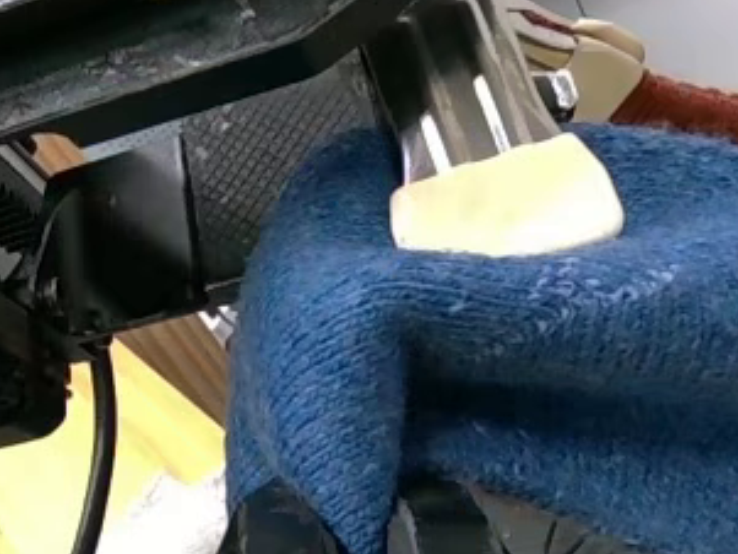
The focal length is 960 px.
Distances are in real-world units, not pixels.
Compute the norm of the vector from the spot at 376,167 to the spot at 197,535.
about 0.28 metres
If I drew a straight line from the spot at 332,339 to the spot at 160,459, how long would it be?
about 0.34 metres
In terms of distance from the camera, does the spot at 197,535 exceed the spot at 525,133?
yes
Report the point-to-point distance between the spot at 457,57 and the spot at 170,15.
about 0.03 metres
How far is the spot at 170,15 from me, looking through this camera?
about 0.08 metres
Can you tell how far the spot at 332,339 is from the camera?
about 0.08 metres
